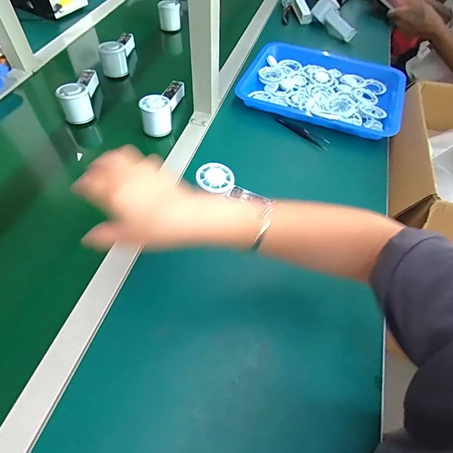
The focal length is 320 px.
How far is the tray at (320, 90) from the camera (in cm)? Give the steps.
Edge pixels: (246, 70), (403, 109)
Real size ≈ 34.4 cm
Size in pixels = √((403 - 246)² + (109 - 70)²) = 162 px
Depth = focal length · real size / size in pixels = 320 · 34.4 / 162 = 68.0 cm
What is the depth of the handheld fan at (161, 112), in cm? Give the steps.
Edge pixels: (173, 80), (153, 137)
Real size ≈ 11.9 cm
Size in pixels = √((173 - 153)² + (137 - 80)²) = 60 px
Depth = focal length · real size / size in pixels = 320 · 11.9 / 60 = 63.5 cm
